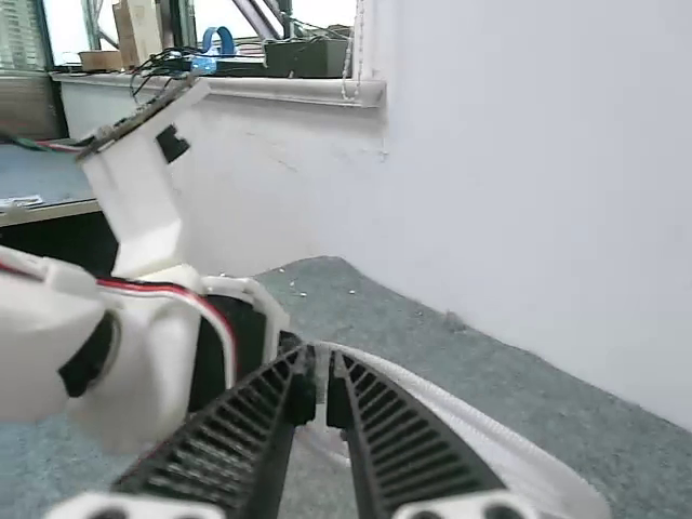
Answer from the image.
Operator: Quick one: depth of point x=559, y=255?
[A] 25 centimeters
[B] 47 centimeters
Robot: B
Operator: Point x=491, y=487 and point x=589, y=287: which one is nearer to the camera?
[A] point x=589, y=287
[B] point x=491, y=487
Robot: B
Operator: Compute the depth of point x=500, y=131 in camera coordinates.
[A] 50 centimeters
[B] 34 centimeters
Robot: A
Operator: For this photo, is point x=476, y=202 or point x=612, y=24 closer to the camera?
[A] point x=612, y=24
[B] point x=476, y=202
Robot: A
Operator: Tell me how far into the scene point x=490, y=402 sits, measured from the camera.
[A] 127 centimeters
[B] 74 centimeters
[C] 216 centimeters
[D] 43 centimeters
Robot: D
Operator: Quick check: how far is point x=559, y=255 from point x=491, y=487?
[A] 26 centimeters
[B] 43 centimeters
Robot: B
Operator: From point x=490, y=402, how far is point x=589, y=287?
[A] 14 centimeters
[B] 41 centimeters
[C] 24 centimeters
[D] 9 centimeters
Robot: A
